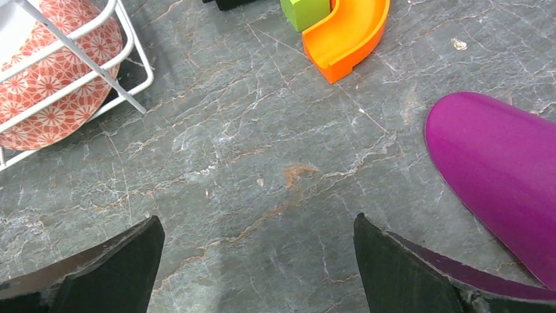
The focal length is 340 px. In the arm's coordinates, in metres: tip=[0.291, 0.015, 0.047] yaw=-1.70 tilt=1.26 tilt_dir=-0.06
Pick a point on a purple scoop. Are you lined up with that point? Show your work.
Purple scoop: pixel (514, 161)
Spot straight below the gripper: (272, 241)
Offset right in the image ≈ 0.113 m
Offset up in the image ≈ 0.025 m
Image right, in the arm's axes = (cos(yaw), sin(yaw)) = (cos(-1.70), sin(-1.70)) = (-0.129, -0.992)
Image up, in the arm's axes = (-sin(yaw), cos(yaw)) = (0.992, -0.129)
Move = offset right × image right + offset up × image up = 0.113 × (-0.129, -0.992) + 0.025 × (0.992, -0.129) = (0.010, -0.115) m
Goal = tip + move = (0.291, 0.015) + (0.010, -0.115) = (0.301, -0.100) m
Distance to move = √(0.010² + (-0.115)²) = 0.115 m
Lined up (within 0.02 m)? 0.115 ≥ 0.02, so no
